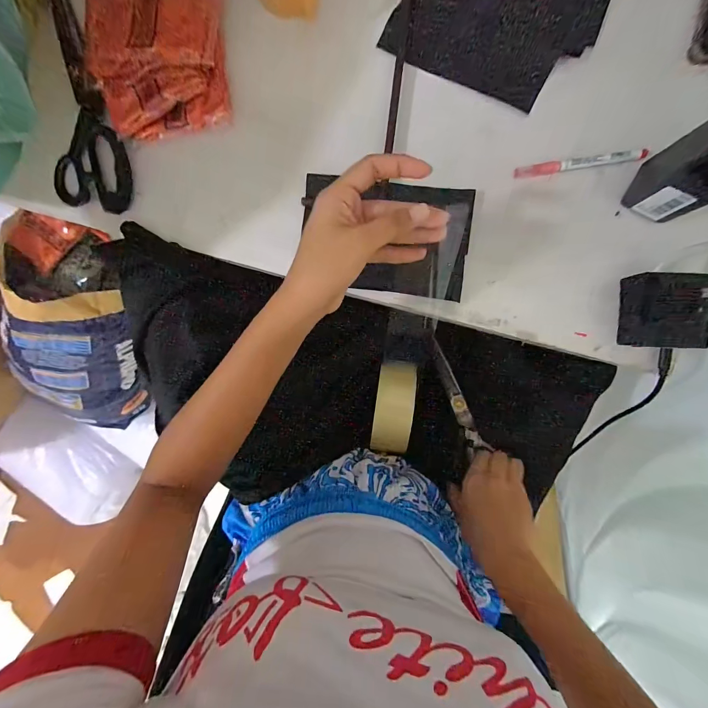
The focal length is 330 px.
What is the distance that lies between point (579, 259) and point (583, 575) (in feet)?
1.752

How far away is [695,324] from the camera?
335 millimetres

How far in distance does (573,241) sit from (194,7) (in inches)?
19.04

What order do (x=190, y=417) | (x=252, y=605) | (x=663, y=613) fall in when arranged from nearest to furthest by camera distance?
(x=252, y=605), (x=190, y=417), (x=663, y=613)

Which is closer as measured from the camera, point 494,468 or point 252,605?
point 252,605

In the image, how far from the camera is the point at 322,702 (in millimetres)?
155

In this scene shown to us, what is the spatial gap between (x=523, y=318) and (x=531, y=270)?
2.30 inches

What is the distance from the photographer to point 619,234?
374 millimetres

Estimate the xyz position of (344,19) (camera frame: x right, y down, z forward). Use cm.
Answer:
(-1.1, -38.3, 37.9)

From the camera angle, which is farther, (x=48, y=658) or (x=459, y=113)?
(x=459, y=113)

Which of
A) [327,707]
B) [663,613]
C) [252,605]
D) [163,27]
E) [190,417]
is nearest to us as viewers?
[327,707]

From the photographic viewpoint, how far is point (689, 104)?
0.356m

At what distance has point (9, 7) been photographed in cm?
27.9

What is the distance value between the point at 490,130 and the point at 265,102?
262mm

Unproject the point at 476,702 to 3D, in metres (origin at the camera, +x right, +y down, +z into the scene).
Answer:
(0.066, 0.189, 0.179)

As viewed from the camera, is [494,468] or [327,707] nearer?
[327,707]

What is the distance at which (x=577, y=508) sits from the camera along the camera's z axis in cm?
60.6

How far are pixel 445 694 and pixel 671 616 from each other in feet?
1.646

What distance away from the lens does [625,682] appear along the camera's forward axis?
0.277 metres

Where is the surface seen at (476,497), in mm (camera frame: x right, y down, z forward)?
(133, 157, 361)

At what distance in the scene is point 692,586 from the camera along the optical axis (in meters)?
0.436

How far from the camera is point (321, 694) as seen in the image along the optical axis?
0.159 meters

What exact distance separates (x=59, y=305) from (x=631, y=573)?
1114 mm
